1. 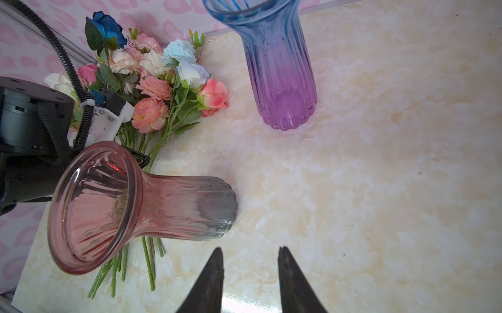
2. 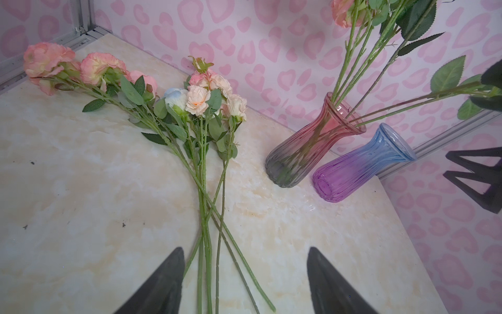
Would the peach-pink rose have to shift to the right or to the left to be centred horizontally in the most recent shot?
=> Right
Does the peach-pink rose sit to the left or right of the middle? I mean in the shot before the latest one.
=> Left
